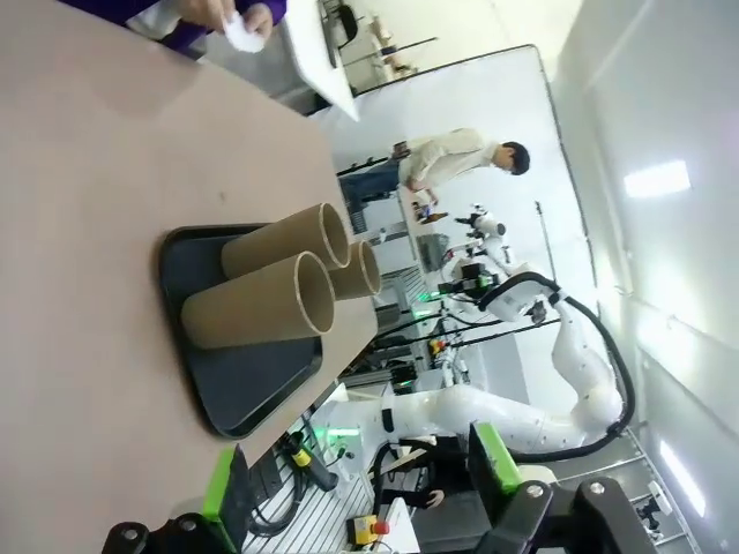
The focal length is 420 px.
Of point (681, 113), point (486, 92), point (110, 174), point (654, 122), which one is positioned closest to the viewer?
point (110, 174)

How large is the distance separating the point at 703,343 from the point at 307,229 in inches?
125.00

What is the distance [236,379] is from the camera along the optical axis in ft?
1.696

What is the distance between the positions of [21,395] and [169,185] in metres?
0.315

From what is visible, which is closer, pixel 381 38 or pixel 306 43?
pixel 306 43

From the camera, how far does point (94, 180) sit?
345 mm

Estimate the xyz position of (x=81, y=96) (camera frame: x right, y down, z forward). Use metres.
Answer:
(-0.291, -0.196, 0.333)

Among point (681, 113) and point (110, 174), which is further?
point (681, 113)

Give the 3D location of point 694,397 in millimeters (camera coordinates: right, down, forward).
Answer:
(2622, 888, 2489)

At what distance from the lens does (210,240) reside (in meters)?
0.512

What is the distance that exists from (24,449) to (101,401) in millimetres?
93

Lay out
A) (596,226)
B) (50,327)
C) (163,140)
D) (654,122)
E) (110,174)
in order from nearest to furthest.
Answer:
(50,327), (110,174), (163,140), (654,122), (596,226)

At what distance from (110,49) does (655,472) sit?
15.434ft

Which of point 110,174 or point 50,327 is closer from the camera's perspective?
point 50,327

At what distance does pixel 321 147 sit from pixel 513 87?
2623 mm

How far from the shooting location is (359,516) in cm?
98.9

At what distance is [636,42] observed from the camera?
2169 mm

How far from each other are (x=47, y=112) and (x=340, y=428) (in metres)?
0.860

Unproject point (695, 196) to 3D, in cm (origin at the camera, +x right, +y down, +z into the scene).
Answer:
(220.6, -58.8, 211.1)

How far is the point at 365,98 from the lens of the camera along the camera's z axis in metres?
3.242

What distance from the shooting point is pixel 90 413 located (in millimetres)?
289

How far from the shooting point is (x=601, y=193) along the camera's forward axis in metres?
3.584

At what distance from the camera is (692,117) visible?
187.9 centimetres
